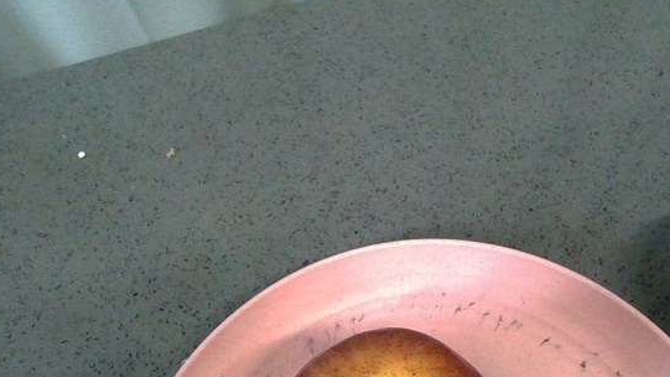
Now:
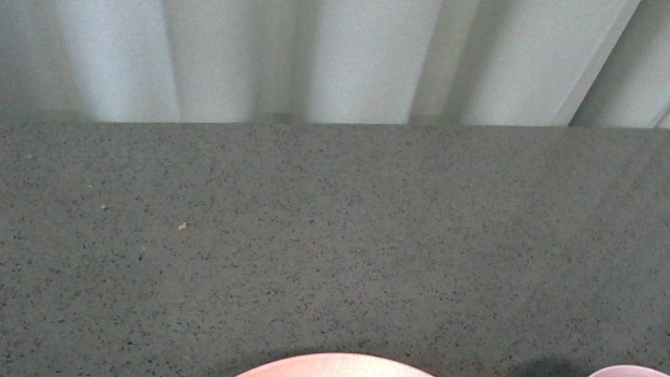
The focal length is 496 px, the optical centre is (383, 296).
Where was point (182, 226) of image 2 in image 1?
[171, 153]
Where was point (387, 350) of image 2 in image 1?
[440, 235]
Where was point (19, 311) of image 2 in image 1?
[11, 287]
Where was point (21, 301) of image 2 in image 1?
[12, 276]
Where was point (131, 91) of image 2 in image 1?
[81, 15]
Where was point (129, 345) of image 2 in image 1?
[135, 296]
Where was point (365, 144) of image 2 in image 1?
[368, 7]
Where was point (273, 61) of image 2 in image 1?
out of view
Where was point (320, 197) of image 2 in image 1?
[324, 81]
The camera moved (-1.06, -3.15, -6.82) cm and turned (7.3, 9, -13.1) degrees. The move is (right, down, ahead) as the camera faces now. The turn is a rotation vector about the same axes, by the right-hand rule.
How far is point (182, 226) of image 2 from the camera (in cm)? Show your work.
Match in image 1: (171, 153)
Lens distortion: small
Corrected for the turn = (171, 153) rotated by (-7.3, -9, 13.1) degrees = (116, 156)
Disparity in y = 156 - 226 = -70 px
Pixels from centre = 156 - 296 = -140 px
Depth = (focal length * move down - pixels from centre * move ahead) / disparity = (496 * (-3.15) - (-140) * (-6.82)) / (-70) = (-1562.4 - 954.8) / (-70) = -2517.2 / (-70) = 36.0 cm
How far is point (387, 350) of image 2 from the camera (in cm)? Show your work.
Match in image 1: (440, 235)
Lens distortion: small
Corrected for the turn = (440, 235) rotated by (-7.3, -9, 13.1) degrees = (367, 304)
Disparity in y = 304 - 350 = -46 px
Pixels from centre = 304 - 296 = 8 px
Depth = (focal length * move down - pixels from centre * move ahead) / disparity = (496 * (-3.15) - 8 * (-6.82)) / (-46) = (-1562.4 - (-54.56)) / (-46) = -1507.84 / (-46) = 32.8 cm
